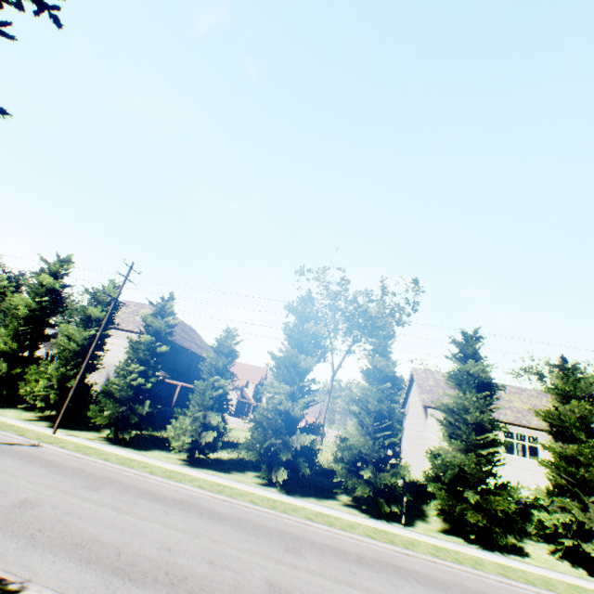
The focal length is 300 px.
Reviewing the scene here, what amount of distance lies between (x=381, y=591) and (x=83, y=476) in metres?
12.1

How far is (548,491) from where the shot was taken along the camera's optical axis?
15.9m

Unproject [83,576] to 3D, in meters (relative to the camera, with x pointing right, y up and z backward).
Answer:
(-4.71, -6.19, -6.57)

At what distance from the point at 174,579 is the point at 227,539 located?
295 centimetres

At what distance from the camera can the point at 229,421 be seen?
35.2 metres

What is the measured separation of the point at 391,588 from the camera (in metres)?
9.02

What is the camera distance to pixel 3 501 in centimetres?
895

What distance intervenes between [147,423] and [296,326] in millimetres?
11989

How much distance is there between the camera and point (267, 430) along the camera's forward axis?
1923cm

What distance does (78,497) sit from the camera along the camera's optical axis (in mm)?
10344

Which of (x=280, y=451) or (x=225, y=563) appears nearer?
(x=225, y=563)

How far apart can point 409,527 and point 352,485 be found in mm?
3537

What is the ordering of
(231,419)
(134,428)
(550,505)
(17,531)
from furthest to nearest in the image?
1. (231,419)
2. (134,428)
3. (550,505)
4. (17,531)

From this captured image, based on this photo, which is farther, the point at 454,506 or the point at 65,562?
the point at 454,506

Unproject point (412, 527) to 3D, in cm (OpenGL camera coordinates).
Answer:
(620, -1237, -1593)

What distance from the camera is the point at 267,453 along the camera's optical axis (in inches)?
752

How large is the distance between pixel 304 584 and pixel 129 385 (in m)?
16.7

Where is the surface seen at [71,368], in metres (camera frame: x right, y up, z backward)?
(-16.70, -5.34, -22.03)

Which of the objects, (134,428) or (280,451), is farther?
(134,428)

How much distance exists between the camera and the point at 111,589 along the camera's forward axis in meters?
6.37

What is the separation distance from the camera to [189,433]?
18641 millimetres

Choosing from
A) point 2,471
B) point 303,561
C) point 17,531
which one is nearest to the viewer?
point 17,531

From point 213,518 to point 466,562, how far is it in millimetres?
10545
